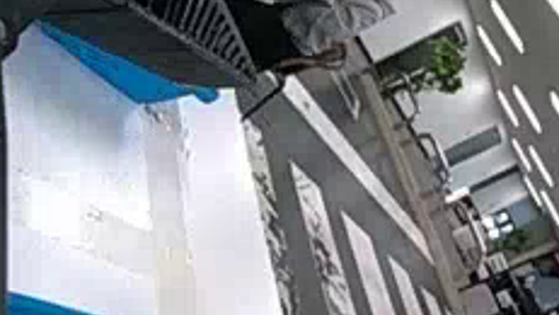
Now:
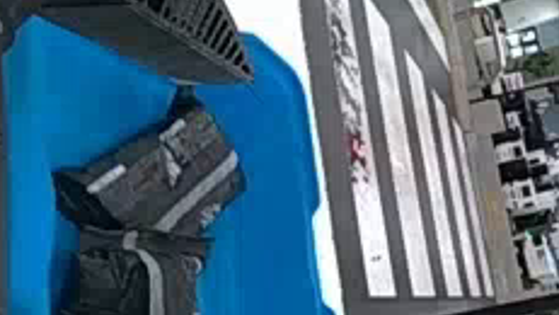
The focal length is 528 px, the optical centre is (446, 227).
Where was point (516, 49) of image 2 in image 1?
[493, 231]
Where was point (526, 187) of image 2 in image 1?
out of view
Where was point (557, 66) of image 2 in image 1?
[535, 239]
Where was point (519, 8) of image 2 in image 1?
[487, 195]
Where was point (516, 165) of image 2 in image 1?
out of view
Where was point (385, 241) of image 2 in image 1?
out of view
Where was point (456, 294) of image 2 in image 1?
out of view
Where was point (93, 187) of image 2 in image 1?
out of view
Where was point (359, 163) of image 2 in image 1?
out of view
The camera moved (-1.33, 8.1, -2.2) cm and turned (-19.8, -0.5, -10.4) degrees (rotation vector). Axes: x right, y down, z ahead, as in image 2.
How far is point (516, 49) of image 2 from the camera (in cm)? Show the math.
Same point in image 1: (493, 231)
Lens distortion: small
Without the rotation = (493, 231) rotated by (19.8, 0.5, 10.4) degrees = (516, 52)
Shift in y = 52 - 49 = 3 px, too small to triangulate
Estimated depth: about 811.2 cm
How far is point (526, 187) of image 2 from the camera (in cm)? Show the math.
Same point in image 1: out of view, so can't triangulate
Estimated depth: about 864.6 cm
